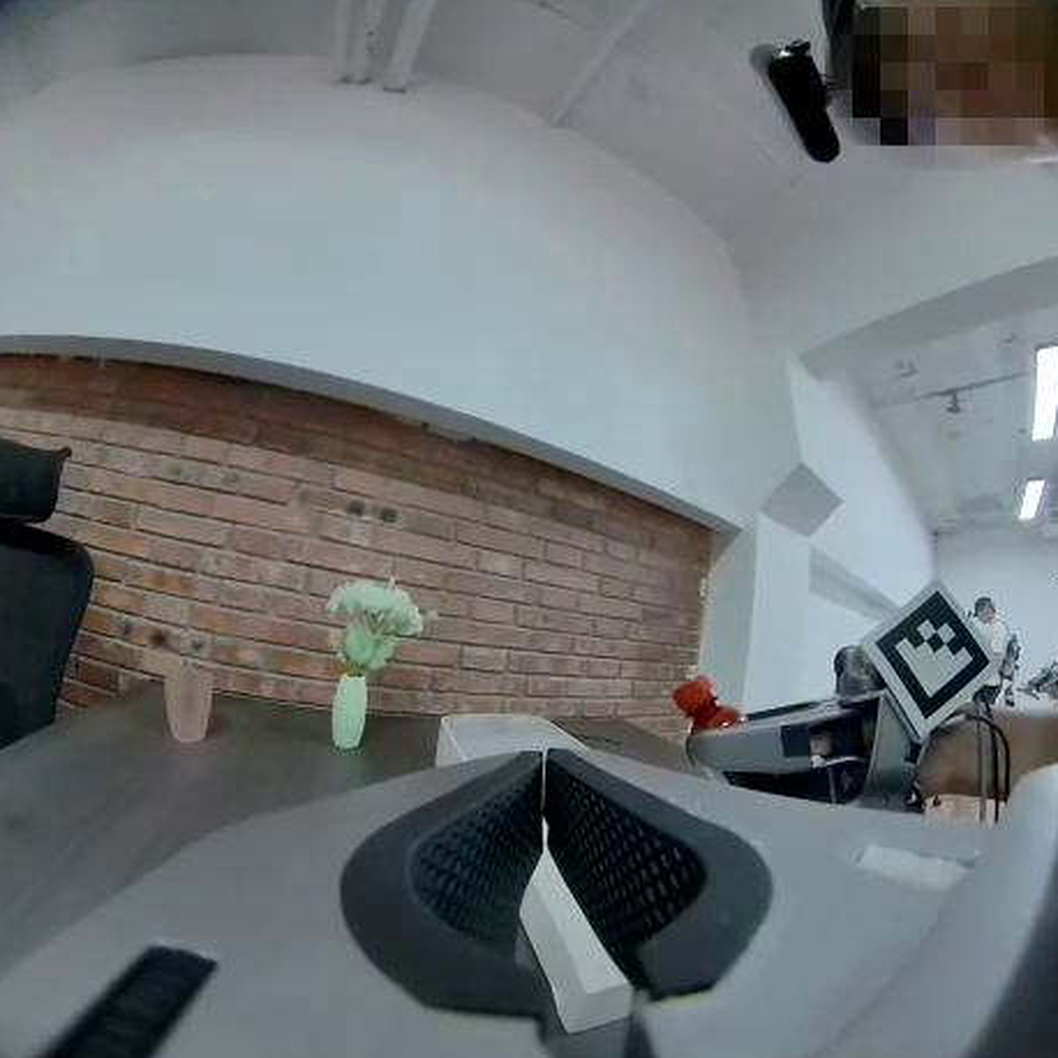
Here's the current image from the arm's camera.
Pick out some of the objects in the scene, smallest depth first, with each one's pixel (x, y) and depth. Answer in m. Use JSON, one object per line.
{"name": "white box", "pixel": [465, 738], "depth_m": 0.492}
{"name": "green vase", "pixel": [349, 703], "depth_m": 0.526}
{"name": "white flower bouquet", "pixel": [377, 615], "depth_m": 0.551}

